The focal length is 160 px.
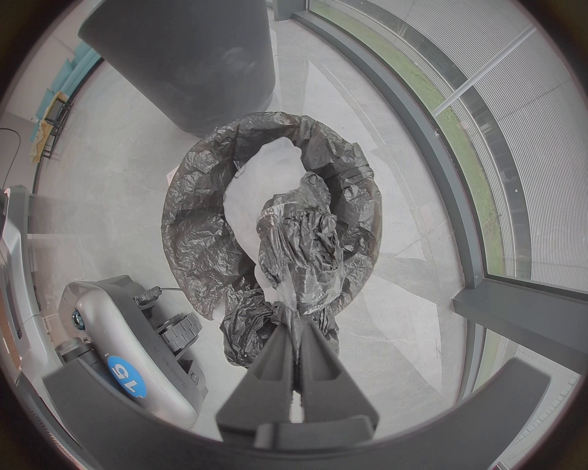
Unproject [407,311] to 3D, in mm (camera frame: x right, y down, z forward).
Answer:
(328, 218, 372)

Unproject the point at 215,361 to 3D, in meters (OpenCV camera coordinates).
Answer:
(-0.242, 0.387, 0.383)

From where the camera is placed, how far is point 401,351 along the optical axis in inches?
14.79

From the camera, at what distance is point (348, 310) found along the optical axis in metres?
0.379

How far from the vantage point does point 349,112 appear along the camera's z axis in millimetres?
365

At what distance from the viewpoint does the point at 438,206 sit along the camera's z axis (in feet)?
1.187

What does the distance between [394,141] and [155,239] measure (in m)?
0.755

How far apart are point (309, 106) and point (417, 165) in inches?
13.88

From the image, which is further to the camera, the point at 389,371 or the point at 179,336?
the point at 389,371

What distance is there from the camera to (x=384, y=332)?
37.7cm

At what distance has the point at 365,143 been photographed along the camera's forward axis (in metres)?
0.365

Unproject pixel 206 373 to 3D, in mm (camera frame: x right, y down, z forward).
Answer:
(-289, 456, 383)

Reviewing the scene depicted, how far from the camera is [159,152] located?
1.254 feet

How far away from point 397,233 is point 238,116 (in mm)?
489

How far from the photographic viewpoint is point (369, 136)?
0.365 metres

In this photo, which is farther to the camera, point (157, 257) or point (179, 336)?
point (157, 257)

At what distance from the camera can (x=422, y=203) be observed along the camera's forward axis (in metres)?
0.364

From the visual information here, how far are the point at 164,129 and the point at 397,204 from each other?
76.5 cm

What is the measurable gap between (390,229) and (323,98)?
41.5cm

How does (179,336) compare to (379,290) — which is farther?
(379,290)

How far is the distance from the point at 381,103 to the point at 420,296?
0.596 metres
